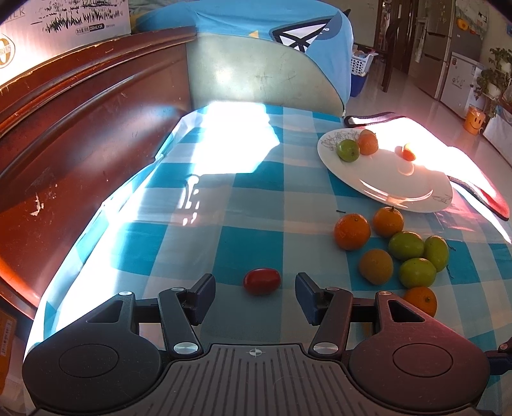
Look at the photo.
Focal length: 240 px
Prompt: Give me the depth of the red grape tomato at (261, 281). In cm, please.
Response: 16.6 cm.

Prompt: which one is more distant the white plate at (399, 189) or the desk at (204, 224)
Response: The white plate.

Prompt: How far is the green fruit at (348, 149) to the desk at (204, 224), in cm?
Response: 19.7 cm.

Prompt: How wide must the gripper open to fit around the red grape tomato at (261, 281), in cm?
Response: 2.8 cm.

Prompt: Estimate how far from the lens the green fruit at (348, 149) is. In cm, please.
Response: 27.6 cm.

